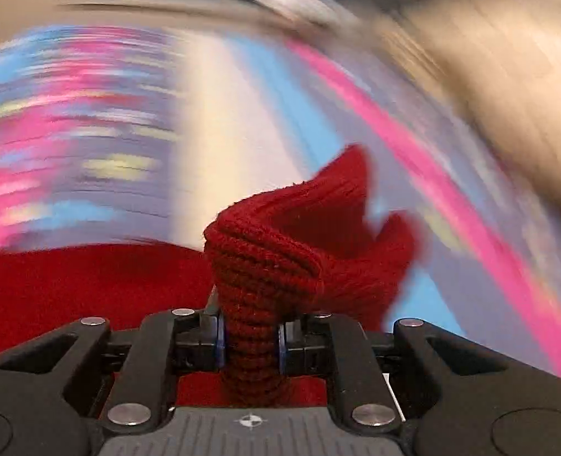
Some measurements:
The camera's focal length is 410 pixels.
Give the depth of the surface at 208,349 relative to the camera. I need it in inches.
Maybe 3.7 in.
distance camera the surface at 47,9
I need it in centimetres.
Approximately 156.1 cm.
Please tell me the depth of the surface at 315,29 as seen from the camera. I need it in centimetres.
That's 190.9 cm.
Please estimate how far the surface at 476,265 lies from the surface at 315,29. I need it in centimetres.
170.3 cm or so.
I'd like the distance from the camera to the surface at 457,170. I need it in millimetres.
It's 856 mm away.
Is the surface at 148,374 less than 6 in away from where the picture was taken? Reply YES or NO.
YES.
